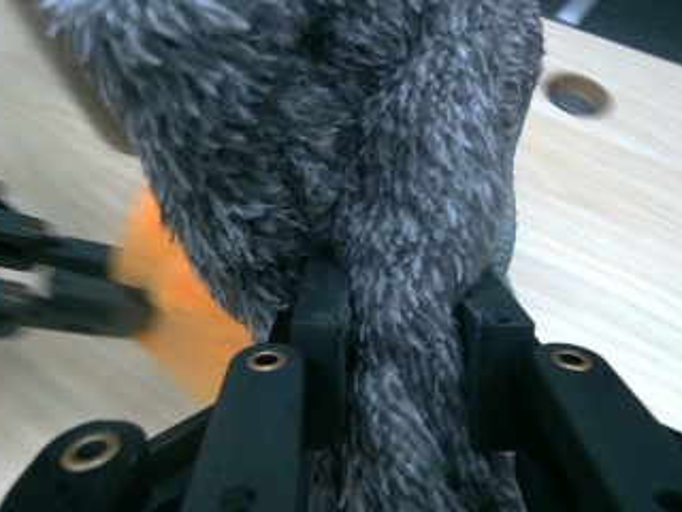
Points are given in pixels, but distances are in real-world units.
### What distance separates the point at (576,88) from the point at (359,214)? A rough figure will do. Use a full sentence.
Measured in 3D, the distance from the point at (576,88) to the point at (359,214) is 34 centimetres.

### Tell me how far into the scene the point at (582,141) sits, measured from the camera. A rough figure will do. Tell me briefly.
The depth of the point at (582,141) is 31 centimetres.

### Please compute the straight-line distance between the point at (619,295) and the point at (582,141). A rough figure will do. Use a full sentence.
A straight line from the point at (619,295) to the point at (582,141) would be 12 centimetres long.

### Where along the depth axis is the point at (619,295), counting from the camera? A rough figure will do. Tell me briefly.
The point at (619,295) sits 25 centimetres from the camera.

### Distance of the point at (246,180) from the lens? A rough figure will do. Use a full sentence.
Relative to the camera, the point at (246,180) sits at a depth of 8 centimetres.

